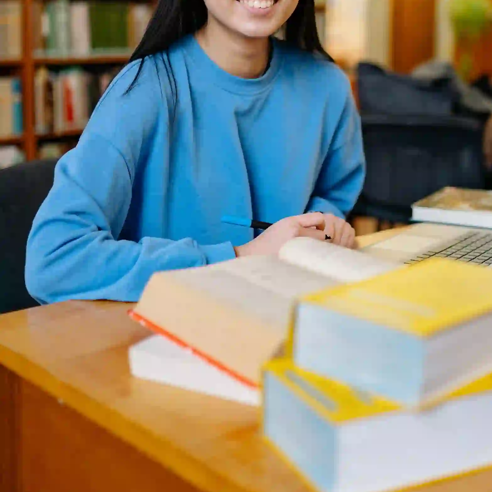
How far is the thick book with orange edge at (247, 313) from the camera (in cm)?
70.9
